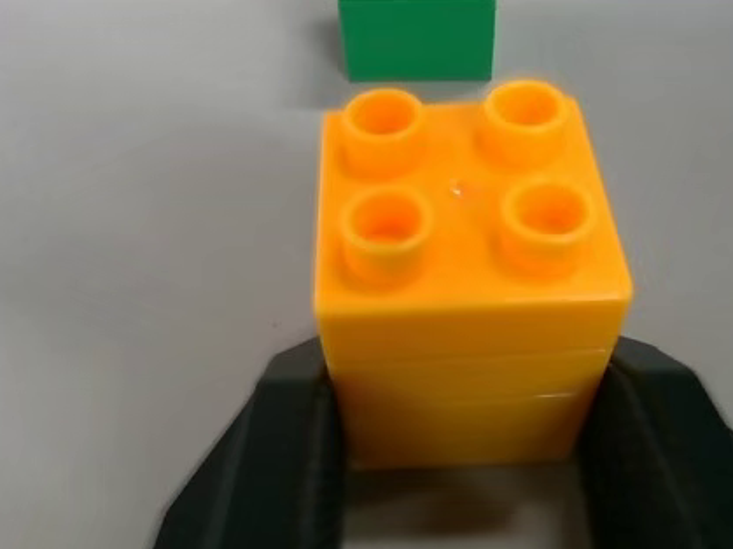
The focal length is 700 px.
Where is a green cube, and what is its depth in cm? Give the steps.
Location: (396, 39)
Endpoints: (343, 38), (492, 38)
Span in pixels = 492 − 343 = 149 px
Real span ≈ 2.9 cm
Distance from the camera = focal length × real span ÷ span in pixels = 700 × 2.9 ÷ 149 = 13.6 cm
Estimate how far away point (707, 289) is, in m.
0.098
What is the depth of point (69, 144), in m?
0.129
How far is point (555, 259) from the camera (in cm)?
6.9
